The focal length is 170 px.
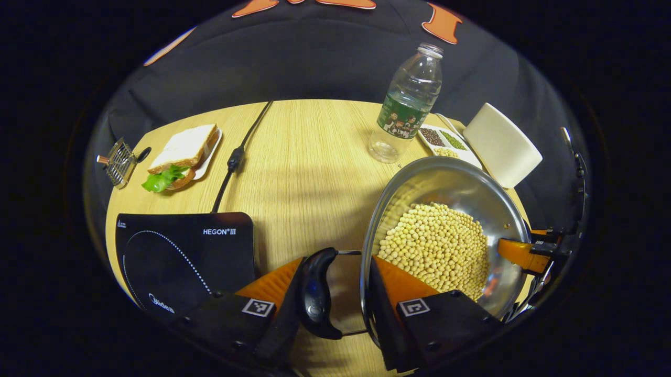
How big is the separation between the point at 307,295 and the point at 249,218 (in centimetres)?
7.9

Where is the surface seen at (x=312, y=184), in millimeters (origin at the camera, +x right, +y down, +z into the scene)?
(-27, -8, 194)

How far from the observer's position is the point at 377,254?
0.154 metres

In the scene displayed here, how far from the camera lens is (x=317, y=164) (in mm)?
214

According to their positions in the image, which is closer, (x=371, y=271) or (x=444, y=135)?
(x=371, y=271)

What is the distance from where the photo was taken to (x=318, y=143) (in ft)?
0.787

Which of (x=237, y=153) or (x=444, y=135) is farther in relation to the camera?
(x=444, y=135)

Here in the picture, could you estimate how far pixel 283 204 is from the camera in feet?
0.568

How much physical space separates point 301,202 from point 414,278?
13.9 cm

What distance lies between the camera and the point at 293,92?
0.344m

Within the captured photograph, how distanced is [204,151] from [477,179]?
0.383 metres

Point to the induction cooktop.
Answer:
[183, 251]

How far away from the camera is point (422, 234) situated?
0.554 feet

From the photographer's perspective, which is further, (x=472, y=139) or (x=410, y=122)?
(x=472, y=139)

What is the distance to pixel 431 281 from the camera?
0.131 m

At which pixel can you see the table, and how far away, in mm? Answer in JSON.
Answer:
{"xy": [303, 156], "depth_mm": 220}

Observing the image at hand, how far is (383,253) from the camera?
0.154m

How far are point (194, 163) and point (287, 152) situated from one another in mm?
134

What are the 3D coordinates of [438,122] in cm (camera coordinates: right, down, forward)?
(28.8, -21.4, 36.1)
